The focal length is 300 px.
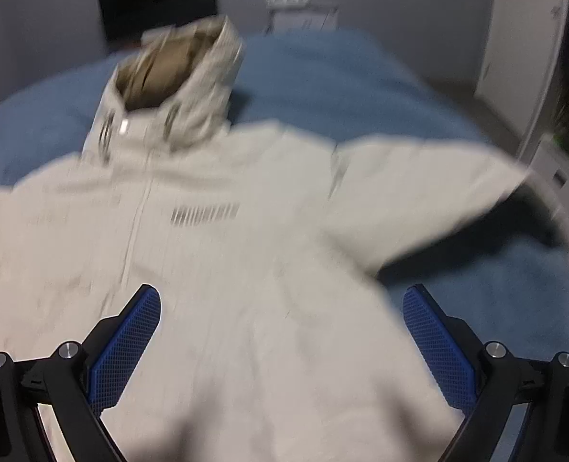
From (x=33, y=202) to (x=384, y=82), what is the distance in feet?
2.23

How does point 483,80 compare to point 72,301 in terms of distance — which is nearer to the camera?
point 72,301

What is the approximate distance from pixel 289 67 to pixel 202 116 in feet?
1.08

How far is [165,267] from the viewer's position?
274 millimetres

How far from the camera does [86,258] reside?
0.910 feet

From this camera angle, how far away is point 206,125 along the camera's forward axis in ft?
1.32

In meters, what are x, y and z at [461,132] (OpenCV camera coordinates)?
(0.294, -0.158, 0.409)

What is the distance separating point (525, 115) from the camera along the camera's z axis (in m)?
1.41

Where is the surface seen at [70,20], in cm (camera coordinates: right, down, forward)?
(-137.8, -129.9, 114.1)

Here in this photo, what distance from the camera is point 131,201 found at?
13.70 inches

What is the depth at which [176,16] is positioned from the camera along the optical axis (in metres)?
1.29

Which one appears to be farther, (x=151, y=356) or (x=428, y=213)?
(x=428, y=213)

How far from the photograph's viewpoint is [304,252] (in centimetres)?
26.5

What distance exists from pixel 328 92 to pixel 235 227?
0.36 meters

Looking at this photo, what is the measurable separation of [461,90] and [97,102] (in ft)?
8.18

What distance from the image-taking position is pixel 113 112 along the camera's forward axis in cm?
40.5

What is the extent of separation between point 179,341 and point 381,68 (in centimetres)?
65.8

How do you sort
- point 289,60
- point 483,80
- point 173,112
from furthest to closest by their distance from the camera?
point 483,80, point 289,60, point 173,112

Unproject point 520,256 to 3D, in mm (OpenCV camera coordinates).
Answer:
(276, 37, 267)

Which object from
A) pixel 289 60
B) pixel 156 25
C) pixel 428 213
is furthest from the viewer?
pixel 156 25

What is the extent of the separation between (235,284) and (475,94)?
2.66 m

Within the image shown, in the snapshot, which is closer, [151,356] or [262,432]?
[262,432]

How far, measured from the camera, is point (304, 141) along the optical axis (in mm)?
401
